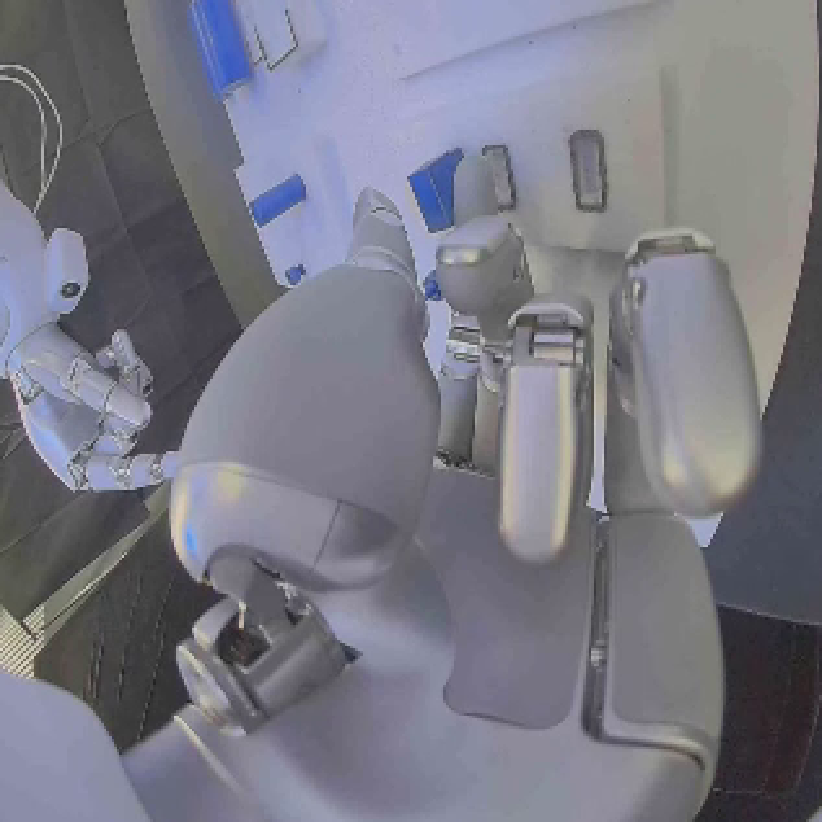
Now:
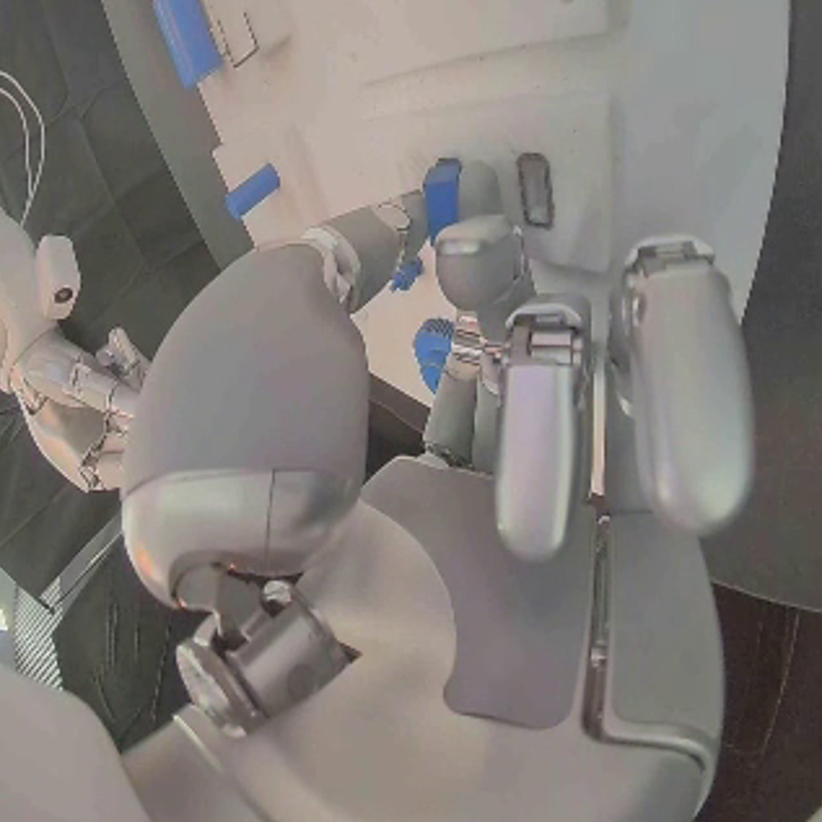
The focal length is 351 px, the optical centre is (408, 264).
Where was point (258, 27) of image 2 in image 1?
[298, 25]
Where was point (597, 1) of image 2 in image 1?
out of view
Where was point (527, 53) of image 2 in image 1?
[577, 32]
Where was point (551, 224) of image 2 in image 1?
[604, 205]
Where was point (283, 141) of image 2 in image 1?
[313, 148]
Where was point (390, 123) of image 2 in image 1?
[432, 117]
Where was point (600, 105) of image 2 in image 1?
[652, 74]
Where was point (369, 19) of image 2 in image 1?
[417, 8]
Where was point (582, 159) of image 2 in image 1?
[635, 132]
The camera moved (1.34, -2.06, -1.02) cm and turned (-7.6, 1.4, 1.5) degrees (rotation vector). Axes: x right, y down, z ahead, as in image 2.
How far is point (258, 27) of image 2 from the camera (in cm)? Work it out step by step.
In image 1: (298, 25)
Lens distortion: too large to triangulate
Depth by eye: about 15.3 cm
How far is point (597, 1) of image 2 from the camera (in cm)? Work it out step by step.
In image 1: out of view, so can't triangulate
Depth by eye: about 7.3 cm
